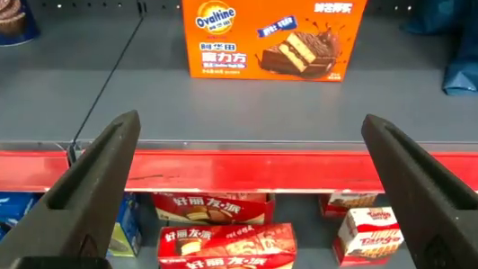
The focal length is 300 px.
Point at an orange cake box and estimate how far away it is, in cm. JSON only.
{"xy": [226, 253], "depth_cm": 49.2}
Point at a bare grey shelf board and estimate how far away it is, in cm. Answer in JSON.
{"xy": [261, 112], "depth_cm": 29.9}
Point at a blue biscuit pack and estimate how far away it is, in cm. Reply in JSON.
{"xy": [3, 207], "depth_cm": 54.0}
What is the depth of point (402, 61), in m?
0.379
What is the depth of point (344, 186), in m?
0.282
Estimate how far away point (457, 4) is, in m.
0.393
